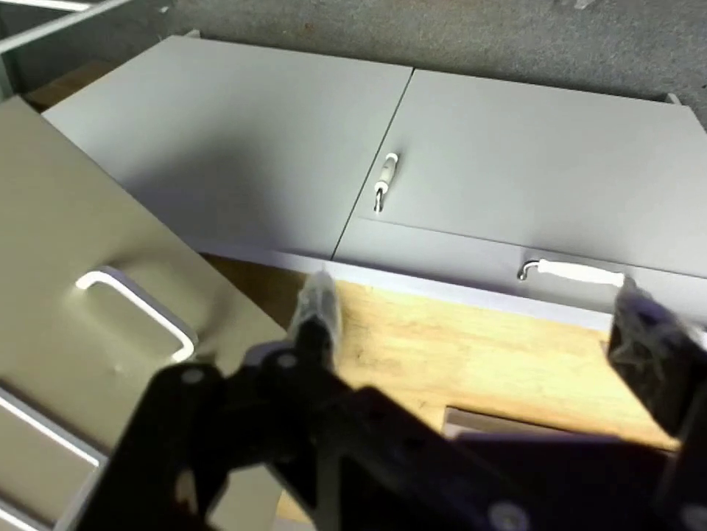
the depth at pixel 384,37?
123.5 cm

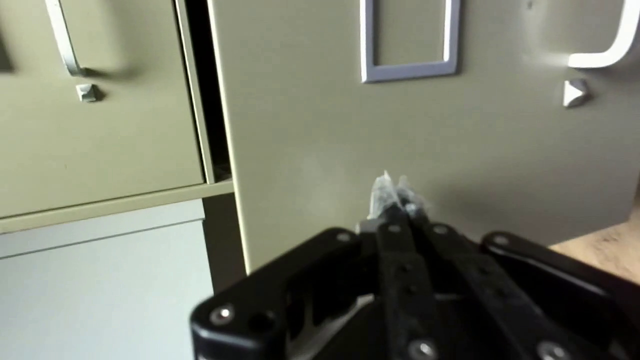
the depth at pixel 568,15?
23.8 cm

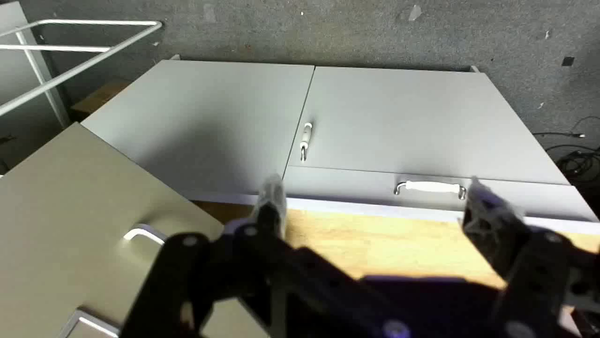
the depth at pixel 41,211?
33.4 cm

